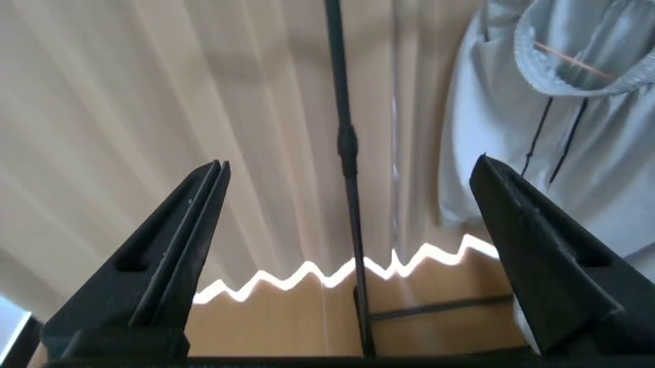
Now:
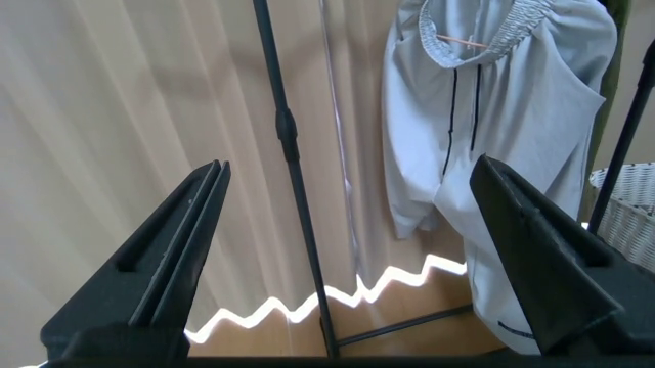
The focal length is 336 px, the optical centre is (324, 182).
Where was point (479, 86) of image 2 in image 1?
[580, 118]
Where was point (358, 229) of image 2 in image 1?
[401, 213]
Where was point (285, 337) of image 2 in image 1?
[319, 301]
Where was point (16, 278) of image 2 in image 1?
[80, 235]
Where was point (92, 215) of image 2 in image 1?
[144, 187]
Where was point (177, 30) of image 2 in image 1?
[230, 10]
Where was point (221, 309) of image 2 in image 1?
[260, 271]
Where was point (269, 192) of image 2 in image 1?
[315, 175]
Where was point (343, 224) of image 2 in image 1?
[386, 207]
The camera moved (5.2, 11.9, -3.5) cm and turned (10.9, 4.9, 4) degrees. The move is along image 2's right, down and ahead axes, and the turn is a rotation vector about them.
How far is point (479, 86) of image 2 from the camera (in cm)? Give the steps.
Same point in image 1: (580, 118)
Lens distortion: small
Without the rotation = (580, 118) rotated by (-10.9, -4.9, -4) degrees = (530, 169)
Parallax in y = 169 - 86 = 83 px
Pixels from centre = 169 - 182 = -13 px
Depth = (focal length * move down - pixels from centre * move ahead) / parallax = (336 * 11.9 - (-13) * (-3.5)) / 83 = (3998.4 - 45.5) / 83 = 3952.9 / 83 = 47.6 cm
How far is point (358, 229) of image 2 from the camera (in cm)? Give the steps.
Same point in image 1: (401, 213)
Lens distortion: small
Without the rotation = (401, 213) rotated by (-10.9, -4.9, -4) degrees = (378, 274)
Parallax in y = 274 - 229 = 45 px
Pixels from centre = 274 - 182 = 92 px
Depth = (focal length * move down - pixels from centre * move ahead) / parallax = (336 * 11.9 - 92 * (-3.5)) / 45 = (3998.4 - (-322)) / 45 = 4320.4 / 45 = 96.0 cm
